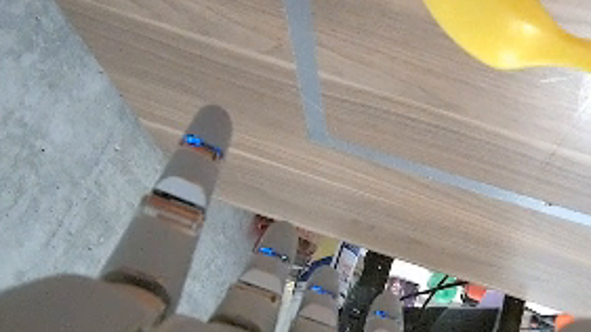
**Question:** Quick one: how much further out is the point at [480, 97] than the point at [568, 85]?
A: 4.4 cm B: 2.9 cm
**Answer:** A

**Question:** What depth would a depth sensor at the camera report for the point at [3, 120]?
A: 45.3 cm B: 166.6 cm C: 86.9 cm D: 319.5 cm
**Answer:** A

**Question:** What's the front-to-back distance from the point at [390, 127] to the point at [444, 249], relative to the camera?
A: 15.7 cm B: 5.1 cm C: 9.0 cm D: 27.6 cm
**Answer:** A

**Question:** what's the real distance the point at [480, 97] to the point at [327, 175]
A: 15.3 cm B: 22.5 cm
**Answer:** B

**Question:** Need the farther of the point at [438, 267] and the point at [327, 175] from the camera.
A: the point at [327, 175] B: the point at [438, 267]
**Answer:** B

